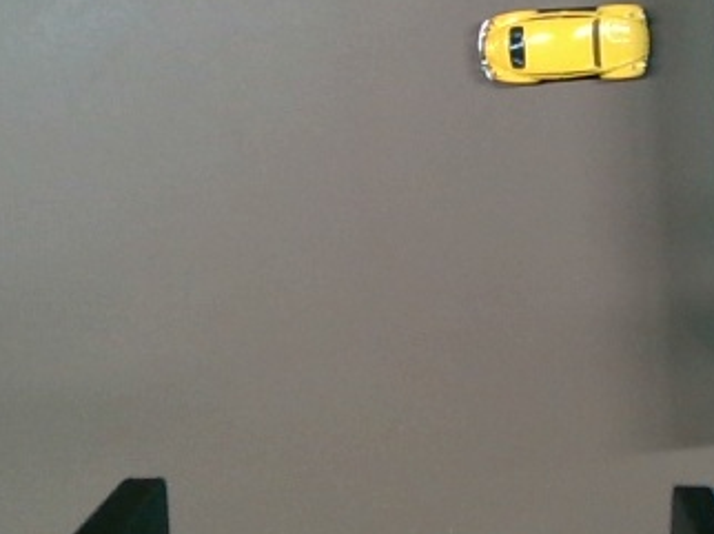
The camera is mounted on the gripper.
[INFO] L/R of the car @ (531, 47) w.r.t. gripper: Right.
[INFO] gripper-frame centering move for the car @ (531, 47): Right: 4cm, then up: 11cm.
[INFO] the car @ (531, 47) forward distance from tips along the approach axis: 41cm.
